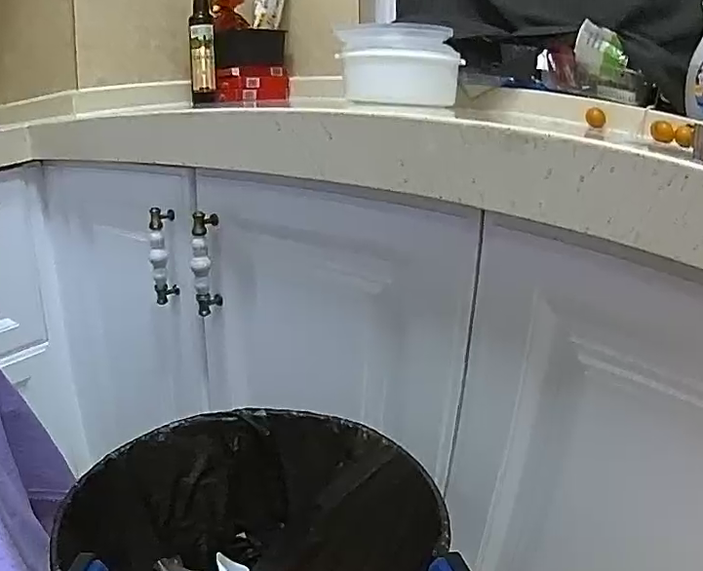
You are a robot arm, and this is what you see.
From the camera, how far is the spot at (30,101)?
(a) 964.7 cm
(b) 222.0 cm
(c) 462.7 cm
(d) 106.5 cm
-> d
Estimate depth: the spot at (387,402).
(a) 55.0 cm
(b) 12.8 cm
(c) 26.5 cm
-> a
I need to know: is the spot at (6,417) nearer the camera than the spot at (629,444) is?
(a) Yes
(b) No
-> b
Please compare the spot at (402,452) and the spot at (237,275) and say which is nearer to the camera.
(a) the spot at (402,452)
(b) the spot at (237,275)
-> a
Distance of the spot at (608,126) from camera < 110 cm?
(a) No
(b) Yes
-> b
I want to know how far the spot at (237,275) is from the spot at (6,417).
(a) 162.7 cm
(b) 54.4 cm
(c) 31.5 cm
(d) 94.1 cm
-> c
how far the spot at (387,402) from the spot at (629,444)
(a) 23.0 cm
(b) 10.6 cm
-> a
